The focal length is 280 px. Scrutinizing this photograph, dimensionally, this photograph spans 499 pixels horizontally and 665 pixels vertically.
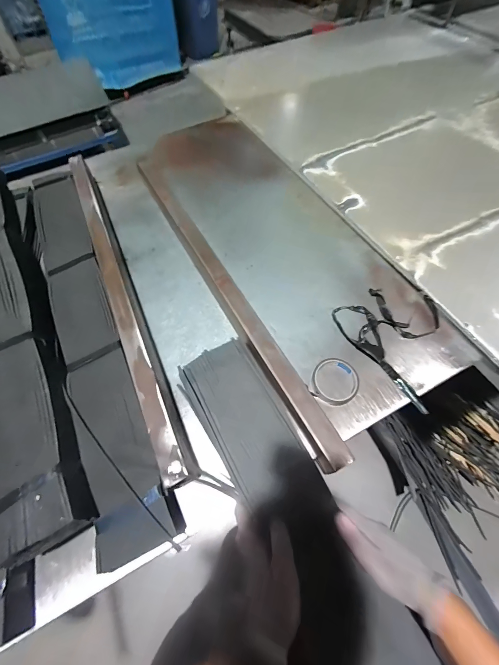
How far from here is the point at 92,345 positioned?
600mm

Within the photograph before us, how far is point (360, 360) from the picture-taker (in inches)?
23.22

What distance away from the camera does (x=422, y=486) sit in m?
1.159

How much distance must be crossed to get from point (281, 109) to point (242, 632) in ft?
4.903

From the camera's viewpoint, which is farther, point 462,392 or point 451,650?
point 462,392

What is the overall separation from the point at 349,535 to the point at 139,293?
62.0 cm

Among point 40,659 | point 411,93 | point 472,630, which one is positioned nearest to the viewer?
point 472,630

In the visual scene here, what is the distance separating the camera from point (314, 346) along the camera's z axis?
60.8 centimetres

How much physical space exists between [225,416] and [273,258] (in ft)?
1.415

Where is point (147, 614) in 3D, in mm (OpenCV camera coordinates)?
(-400, 1108, 1111)

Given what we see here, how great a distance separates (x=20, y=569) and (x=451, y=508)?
1.411 meters

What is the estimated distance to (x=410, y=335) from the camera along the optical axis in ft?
1.954

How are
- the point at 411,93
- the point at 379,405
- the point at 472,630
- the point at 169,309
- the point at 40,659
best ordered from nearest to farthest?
1. the point at 472,630
2. the point at 379,405
3. the point at 169,309
4. the point at 40,659
5. the point at 411,93

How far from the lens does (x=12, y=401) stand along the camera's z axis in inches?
17.91

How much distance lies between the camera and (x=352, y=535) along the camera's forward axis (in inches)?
13.50

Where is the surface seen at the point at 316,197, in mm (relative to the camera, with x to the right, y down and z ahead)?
(193, -390, 818)

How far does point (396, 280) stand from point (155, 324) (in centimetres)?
57.3

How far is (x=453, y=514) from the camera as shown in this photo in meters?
1.138

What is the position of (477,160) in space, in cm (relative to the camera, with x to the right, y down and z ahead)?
(74.1, -56.0, 91.9)

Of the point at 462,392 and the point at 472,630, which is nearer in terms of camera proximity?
the point at 472,630

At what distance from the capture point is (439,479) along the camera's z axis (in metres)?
1.174

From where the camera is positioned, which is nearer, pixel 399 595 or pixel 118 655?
pixel 399 595

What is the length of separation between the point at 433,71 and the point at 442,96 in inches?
5.61
